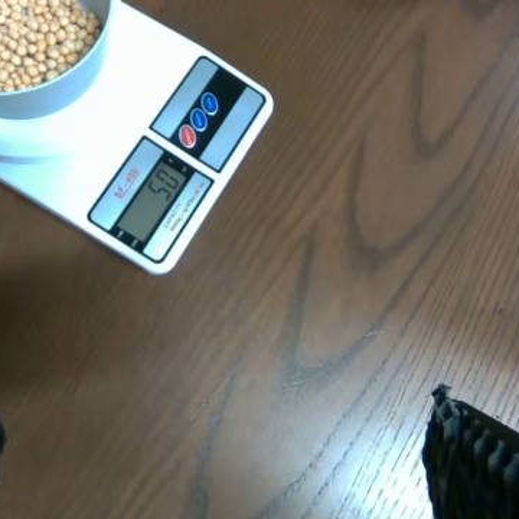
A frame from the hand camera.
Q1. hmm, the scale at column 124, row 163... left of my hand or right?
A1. left

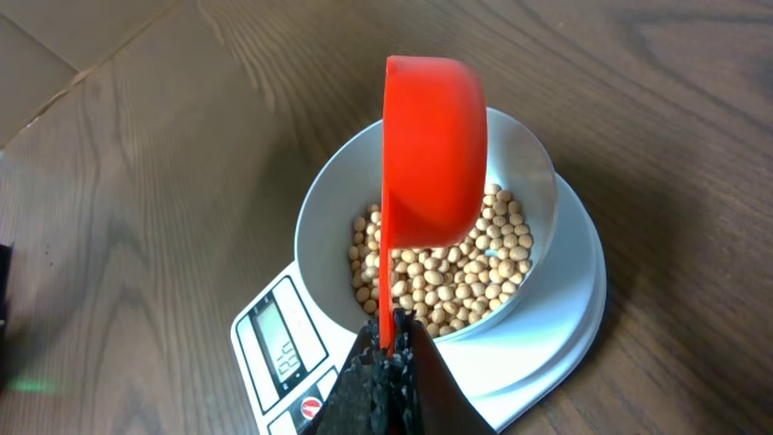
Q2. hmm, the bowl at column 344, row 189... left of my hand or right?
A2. left

